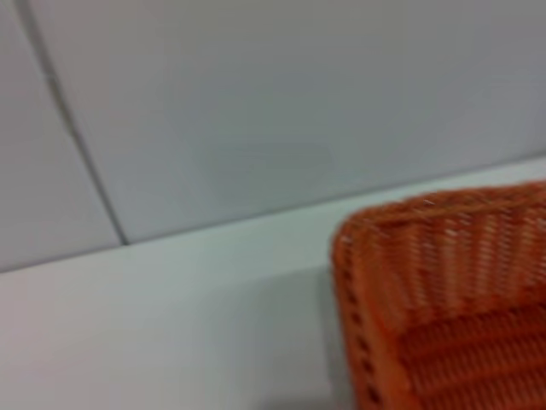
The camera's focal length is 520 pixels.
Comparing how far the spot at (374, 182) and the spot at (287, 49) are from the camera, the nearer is the spot at (287, 49).
